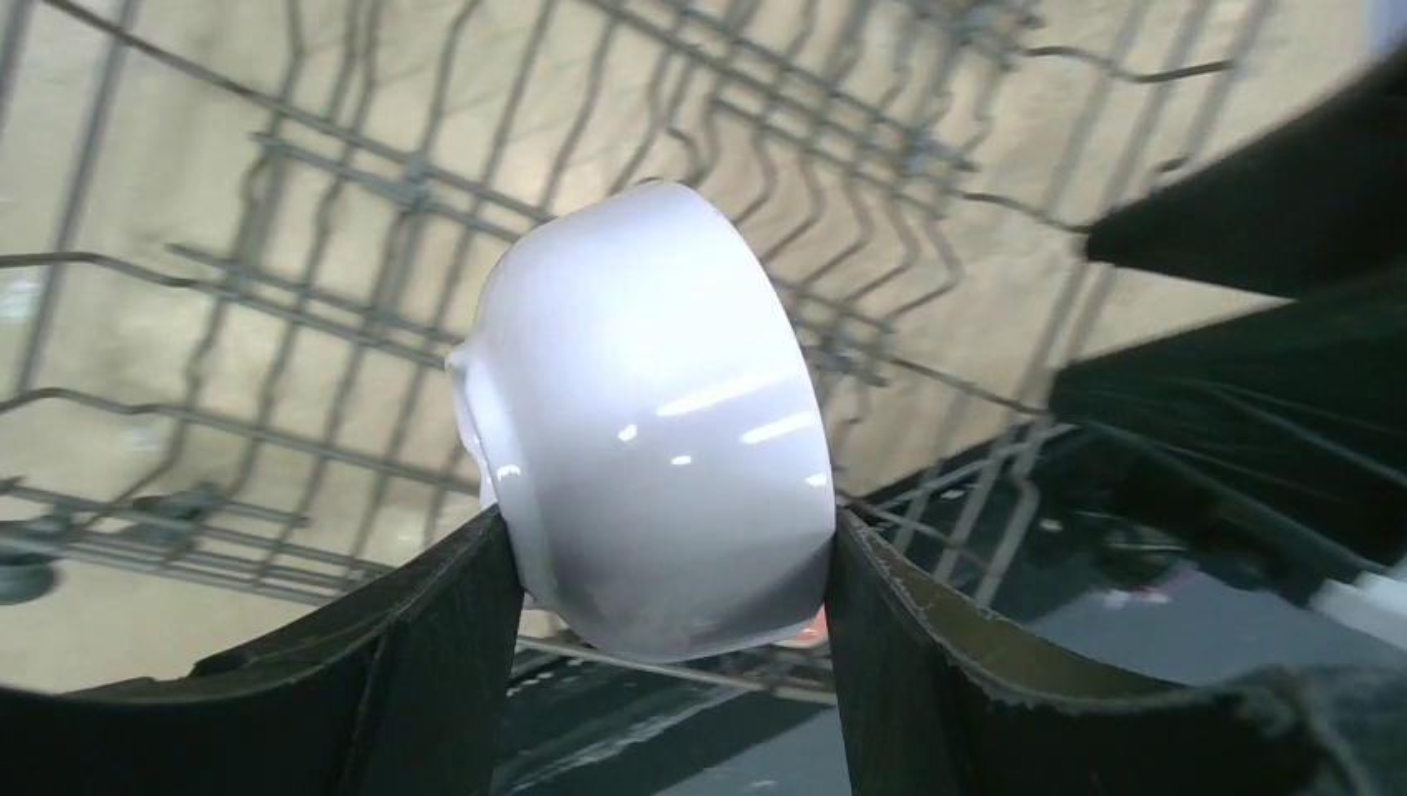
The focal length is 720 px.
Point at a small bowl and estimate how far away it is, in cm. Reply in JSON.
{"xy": [642, 431], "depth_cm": 12.1}
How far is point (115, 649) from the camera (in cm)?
33.5
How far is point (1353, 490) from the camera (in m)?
0.164
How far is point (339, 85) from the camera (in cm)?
30.6
